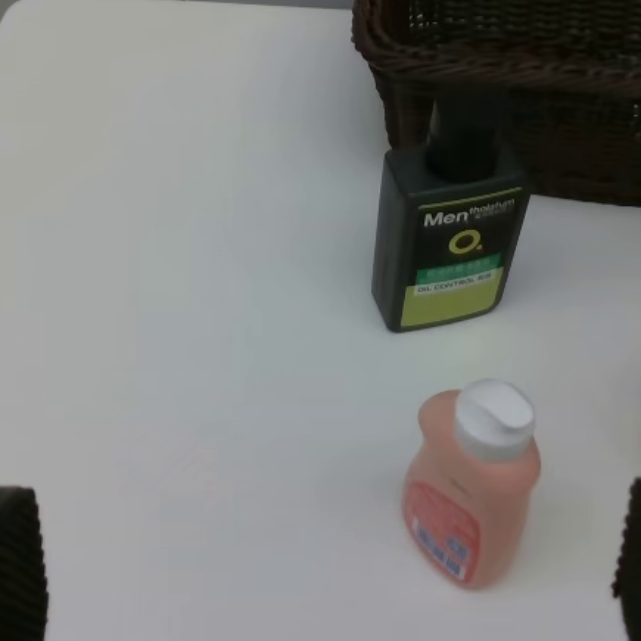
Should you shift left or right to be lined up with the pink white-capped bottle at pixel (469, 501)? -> right
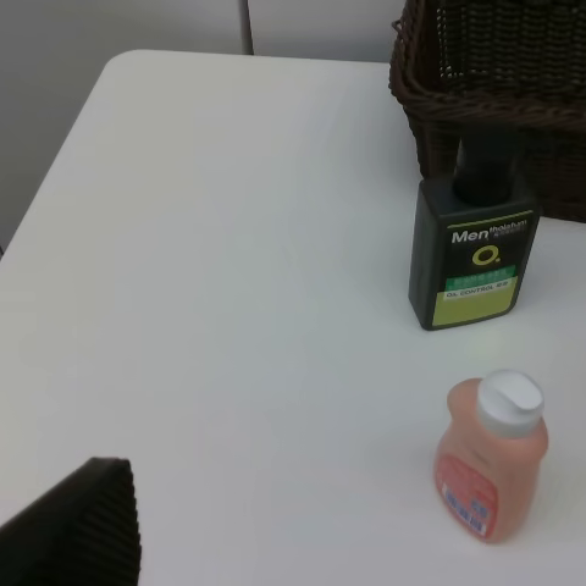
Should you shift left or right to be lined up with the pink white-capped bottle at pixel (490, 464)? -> right
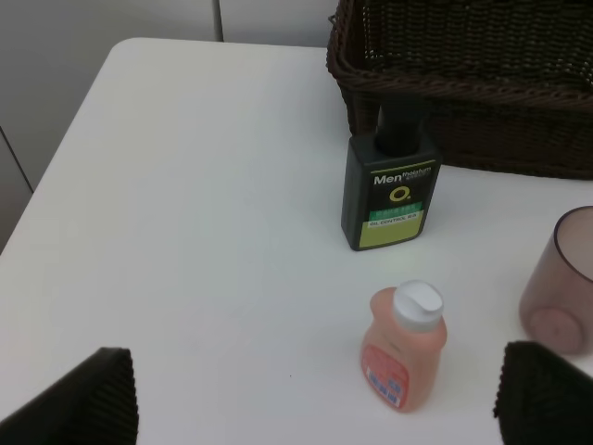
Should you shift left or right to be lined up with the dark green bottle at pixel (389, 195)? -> right
